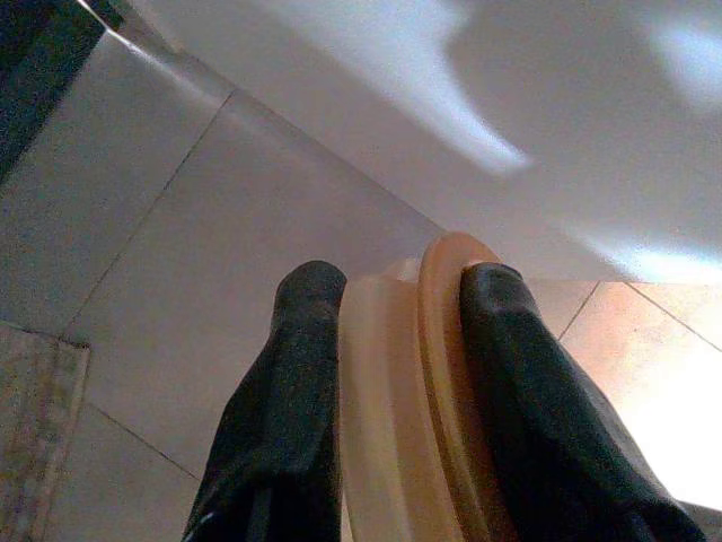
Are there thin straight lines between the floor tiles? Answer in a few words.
Yes, there are
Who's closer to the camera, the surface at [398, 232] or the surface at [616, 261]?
the surface at [616, 261]
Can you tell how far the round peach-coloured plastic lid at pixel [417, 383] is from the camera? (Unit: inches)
~2.8 inches
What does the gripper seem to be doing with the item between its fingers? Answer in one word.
Holding
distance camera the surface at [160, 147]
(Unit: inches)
~26.2 inches
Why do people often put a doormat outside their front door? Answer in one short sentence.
It lets people wipe dirt off their shoes before they come inside.
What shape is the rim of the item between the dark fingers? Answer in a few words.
Curved and rounded
